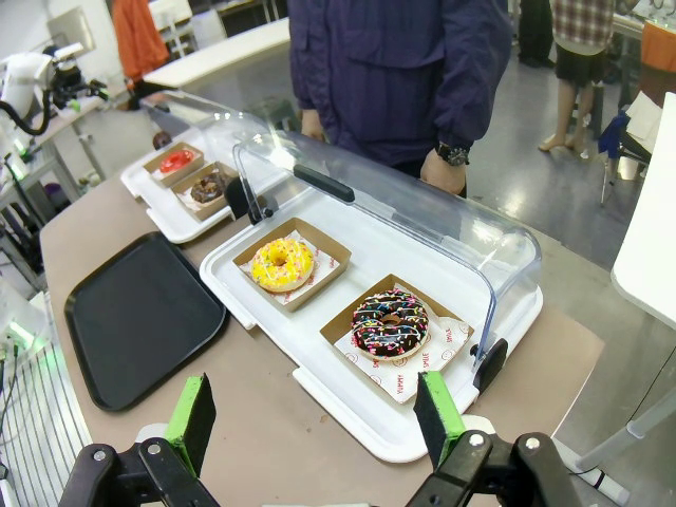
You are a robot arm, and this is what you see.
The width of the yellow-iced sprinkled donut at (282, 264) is 0.094 metres.
